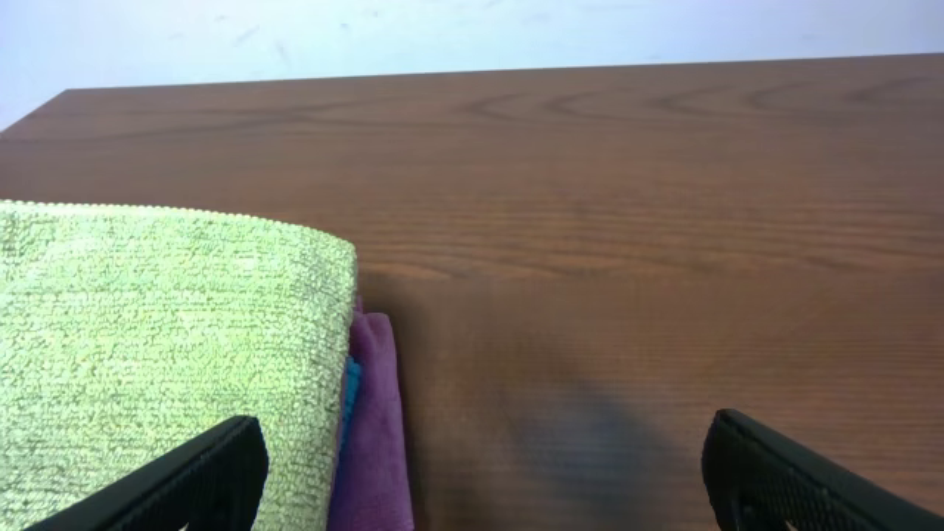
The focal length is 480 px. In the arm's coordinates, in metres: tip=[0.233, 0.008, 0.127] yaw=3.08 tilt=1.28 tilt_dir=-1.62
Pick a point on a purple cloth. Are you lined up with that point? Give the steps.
Purple cloth: at (372, 508)
Spot straight below the gripper: below the picture
Gap right in the picture ≈ -0.047 m
Gap up in the picture ≈ 0.029 m
Picture right, in the arm's axes = (cos(yaw), sin(yaw)) = (cos(3.08), sin(3.08)) = (-0.998, 0.062)
Picture up, in the arm's axes = (-sin(yaw), cos(yaw)) = (-0.062, -0.998)
Move = gap right × picture right + gap up × picture up = -0.047 × (-0.998, 0.062) + 0.029 × (-0.062, -0.998) = (0.045, -0.032) m
New position = tip + move = (0.233, 0.008) + (0.045, -0.032) = (0.278, -0.024) m
Distance to move = √(0.045² + (-0.032)²) = 0.055 m
Lined up (within 0.02 m)? 0.055 ≥ 0.02, so no
